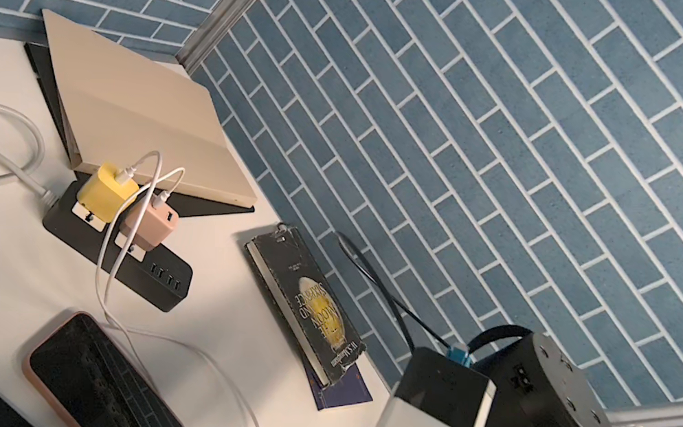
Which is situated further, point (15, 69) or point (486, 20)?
point (486, 20)

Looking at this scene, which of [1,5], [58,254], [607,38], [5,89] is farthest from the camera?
[607,38]

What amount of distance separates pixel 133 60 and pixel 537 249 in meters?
0.66

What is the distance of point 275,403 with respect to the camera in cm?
54.4

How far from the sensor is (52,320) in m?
0.36

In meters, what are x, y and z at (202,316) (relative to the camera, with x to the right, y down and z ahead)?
(-0.164, 0.112, 0.515)

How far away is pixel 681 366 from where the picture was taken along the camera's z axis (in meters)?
0.73

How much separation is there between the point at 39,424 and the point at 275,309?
352 millimetres

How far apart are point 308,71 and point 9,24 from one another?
0.45 m

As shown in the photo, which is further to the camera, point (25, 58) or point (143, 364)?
point (25, 58)

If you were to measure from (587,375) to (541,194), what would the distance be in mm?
262

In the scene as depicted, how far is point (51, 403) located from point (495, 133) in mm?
654

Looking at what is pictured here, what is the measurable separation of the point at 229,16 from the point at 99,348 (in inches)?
24.11

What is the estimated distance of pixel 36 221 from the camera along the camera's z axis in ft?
1.31

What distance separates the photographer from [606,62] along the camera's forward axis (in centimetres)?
68.3

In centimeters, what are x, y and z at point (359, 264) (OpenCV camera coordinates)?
(2.1, 8.5, 82.5)

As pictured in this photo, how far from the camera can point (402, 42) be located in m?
0.75

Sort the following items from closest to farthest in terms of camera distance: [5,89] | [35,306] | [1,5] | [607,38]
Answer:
1. [35,306]
2. [5,89]
3. [1,5]
4. [607,38]

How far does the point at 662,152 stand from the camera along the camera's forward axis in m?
0.69

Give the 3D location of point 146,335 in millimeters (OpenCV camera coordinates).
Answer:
(-198, 114, 438)

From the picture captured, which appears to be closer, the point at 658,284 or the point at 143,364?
the point at 143,364

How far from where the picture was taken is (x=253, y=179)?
0.80 meters

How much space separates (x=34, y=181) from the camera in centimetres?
40.3
